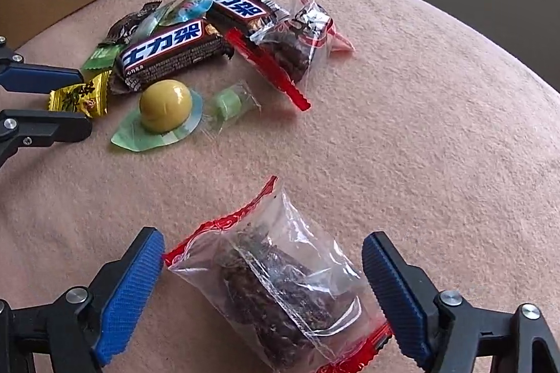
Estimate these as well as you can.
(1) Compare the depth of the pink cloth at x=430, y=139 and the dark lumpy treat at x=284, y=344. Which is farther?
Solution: The pink cloth.
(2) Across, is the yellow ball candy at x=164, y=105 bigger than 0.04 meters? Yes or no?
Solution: No.
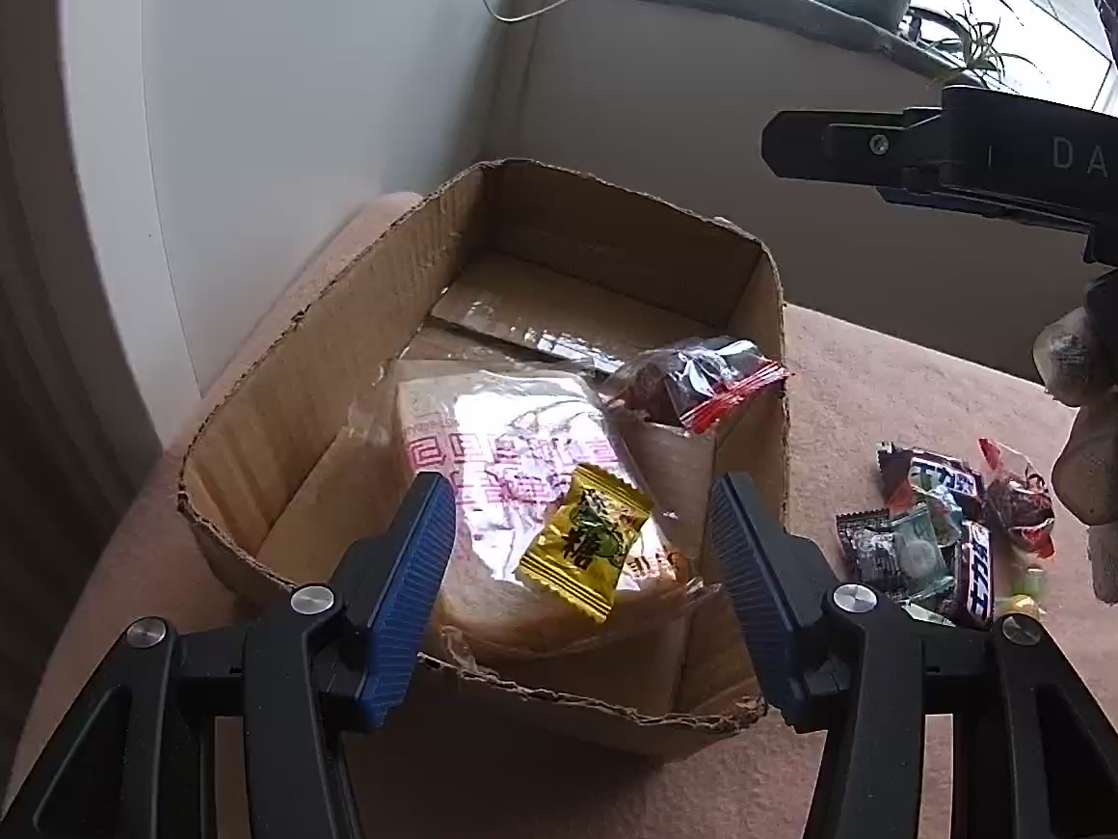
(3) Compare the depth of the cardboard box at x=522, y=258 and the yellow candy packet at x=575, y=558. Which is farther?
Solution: The cardboard box.
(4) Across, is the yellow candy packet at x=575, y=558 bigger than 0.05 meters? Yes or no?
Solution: No.
